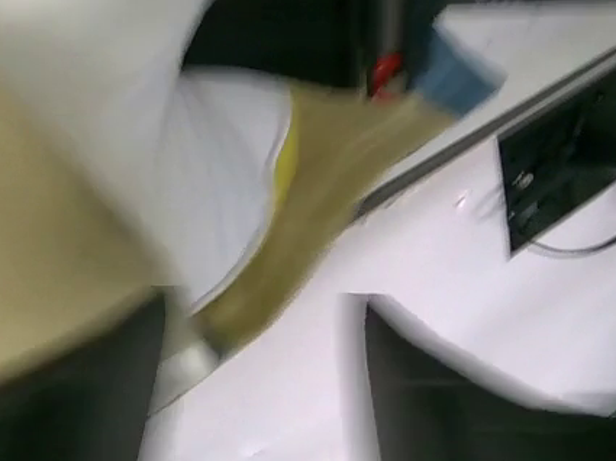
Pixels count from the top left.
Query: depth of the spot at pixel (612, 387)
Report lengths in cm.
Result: roughly 73.3 cm
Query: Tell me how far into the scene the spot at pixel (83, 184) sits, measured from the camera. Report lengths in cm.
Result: roughly 31.5 cm
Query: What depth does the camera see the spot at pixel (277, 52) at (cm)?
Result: roughly 22.2 cm
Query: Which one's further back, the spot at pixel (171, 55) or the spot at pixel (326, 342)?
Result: the spot at pixel (326, 342)
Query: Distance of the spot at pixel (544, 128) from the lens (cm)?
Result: roughly 46.8 cm
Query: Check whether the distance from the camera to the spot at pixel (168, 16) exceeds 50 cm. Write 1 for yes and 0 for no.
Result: 0
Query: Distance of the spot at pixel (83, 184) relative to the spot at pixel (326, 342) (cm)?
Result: roughly 22.8 cm
